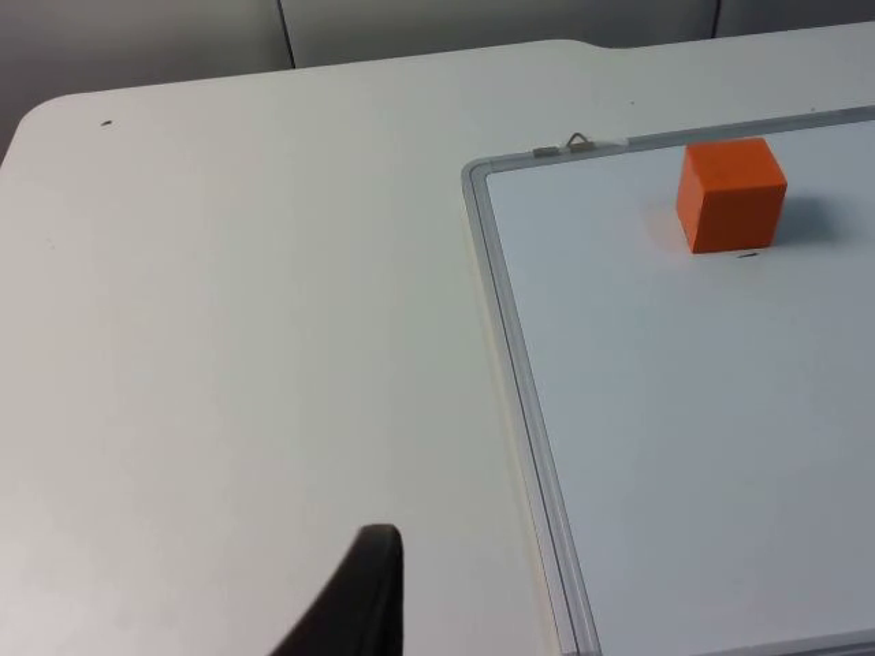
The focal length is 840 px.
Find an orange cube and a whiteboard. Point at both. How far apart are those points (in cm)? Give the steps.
Orange cube: at (733, 183), depth ≈ 49.8 cm
Whiteboard: at (703, 381), depth ≈ 47.0 cm
Difference in the image plane ≈ 11.8 cm
Depth difference = 49.8 − 47.0 = 2.8 cm
Distance = √(difference in the image plane² + depth difference²) = √(11.8² + 2.8²) = 12.1 cm
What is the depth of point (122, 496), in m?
0.455
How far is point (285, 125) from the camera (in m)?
0.685
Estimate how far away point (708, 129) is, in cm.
63.2
